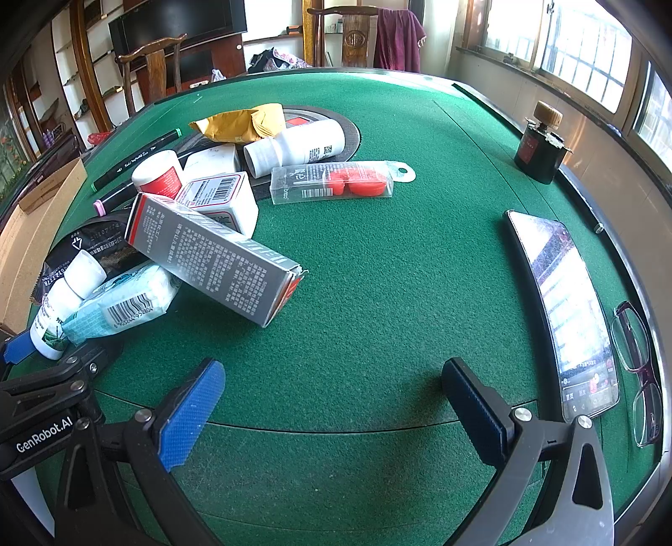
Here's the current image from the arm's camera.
**What's the distance to the surface at 181,331 from the camera position? Round it. Reply in plain English.**
About 5 inches from the camera.

**Say how far the surface at 274,269 is from the surface at 526,332. Round it. Reply in plain English.**
That's roughly 6 inches.

**Depth comparison between the surface at 526,332 and the surface at 145,121: which is farther? Reply in plain English.**
Looks like the surface at 145,121.

**Estimate depth: the surface at 274,269. Round it. Reply in plain English.**
It's roughly 4 inches from the lens.

**Is the surface at 397,148 located more distant from the camera compared to the surface at 334,416?**
yes

**how far away is the surface at 334,416 from the surface at 343,246
Round it. Reply in plain English.**
Around 4 inches.

**Depth reading at the surface at 343,246? Round it. Reply in plain English.**
About 6 inches.

**In the actual world, the surface at 145,121 is how far from the surface at 181,331? Round it. Reply in plain English.**
approx 22 inches

